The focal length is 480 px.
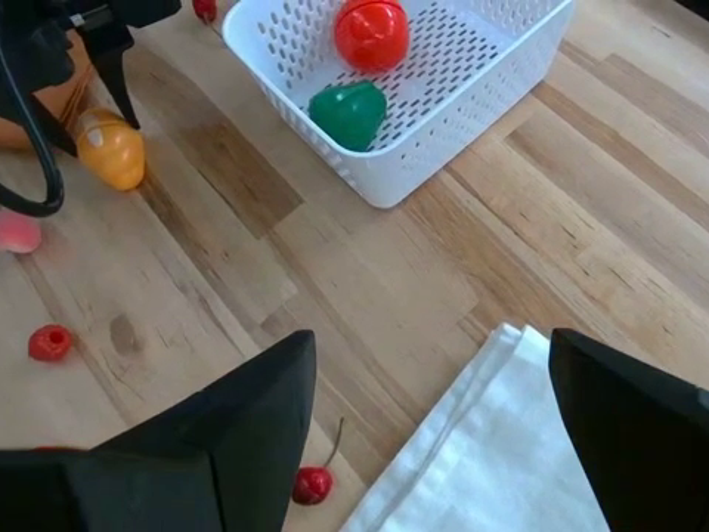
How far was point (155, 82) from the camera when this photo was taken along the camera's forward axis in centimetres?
41.0

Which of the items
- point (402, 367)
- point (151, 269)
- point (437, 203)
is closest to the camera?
point (402, 367)

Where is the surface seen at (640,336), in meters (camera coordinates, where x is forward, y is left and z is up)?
(0.278, -0.174, -0.043)

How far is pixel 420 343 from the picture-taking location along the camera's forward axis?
0.300m

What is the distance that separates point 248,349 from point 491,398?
0.513 feet

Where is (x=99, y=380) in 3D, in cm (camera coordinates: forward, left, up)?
(33.0, 16.8, -7.6)

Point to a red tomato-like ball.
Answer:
[371, 34]

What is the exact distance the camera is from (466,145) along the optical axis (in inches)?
13.15

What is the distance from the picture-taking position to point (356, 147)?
0.329 metres

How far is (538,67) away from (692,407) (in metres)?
0.310

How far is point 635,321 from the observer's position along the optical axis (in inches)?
11.07

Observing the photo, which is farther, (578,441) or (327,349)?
(327,349)

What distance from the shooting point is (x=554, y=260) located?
30.3 cm

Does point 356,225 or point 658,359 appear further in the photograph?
point 356,225

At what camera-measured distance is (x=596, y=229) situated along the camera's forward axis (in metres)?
0.304

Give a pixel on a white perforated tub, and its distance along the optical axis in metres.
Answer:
(399, 89), 0.363 metres

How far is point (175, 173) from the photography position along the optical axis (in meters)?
0.376

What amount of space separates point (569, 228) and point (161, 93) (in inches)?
13.20

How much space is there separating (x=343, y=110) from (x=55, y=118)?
22.8 cm
